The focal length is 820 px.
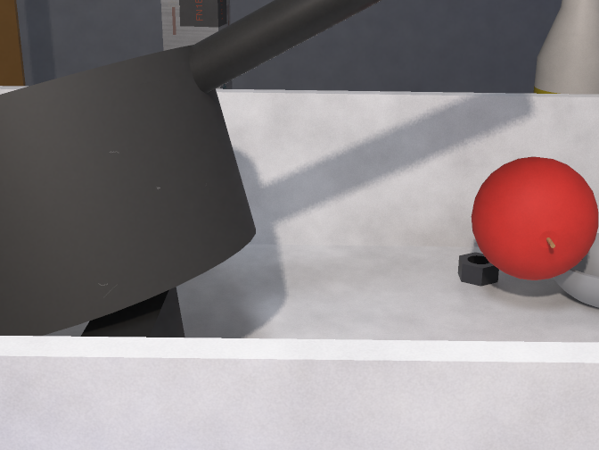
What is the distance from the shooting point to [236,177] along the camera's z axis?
0.399 m

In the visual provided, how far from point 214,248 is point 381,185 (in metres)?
0.273

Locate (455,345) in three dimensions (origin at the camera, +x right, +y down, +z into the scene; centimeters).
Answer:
(4.5, 3.5, 23.8)

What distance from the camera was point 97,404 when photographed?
23.7 centimetres

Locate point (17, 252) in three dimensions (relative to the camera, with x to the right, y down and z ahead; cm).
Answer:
(-11.1, 1.1, 32.9)

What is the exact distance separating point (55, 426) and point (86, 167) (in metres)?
0.121

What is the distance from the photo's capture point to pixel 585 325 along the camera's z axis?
507 mm

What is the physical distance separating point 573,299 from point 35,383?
0.401 m

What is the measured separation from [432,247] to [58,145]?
1.202 ft

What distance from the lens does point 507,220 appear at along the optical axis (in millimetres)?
478

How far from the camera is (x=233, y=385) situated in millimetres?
234

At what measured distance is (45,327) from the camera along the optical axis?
336mm

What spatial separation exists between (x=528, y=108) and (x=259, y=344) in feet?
1.361

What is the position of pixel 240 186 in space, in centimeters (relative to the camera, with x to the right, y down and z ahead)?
(-2.9, -1.9, 40.2)

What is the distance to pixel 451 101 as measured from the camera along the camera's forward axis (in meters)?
0.594

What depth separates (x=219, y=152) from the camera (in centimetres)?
38.2

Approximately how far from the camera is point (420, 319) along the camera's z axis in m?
0.515
